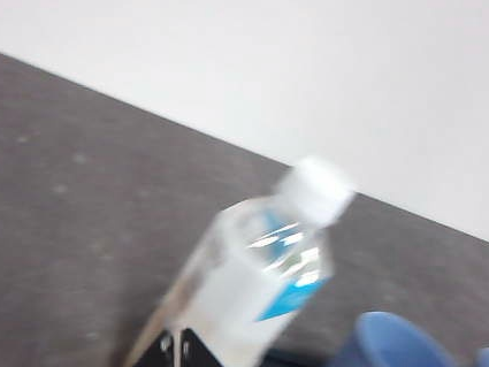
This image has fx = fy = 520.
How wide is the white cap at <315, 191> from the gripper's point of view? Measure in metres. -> About 0.03 m.
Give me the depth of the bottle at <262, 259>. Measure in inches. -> 10 in, roughly.
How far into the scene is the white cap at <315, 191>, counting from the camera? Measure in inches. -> The depth is 9 in.
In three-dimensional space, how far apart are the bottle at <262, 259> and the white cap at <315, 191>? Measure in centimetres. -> roughly 4 cm
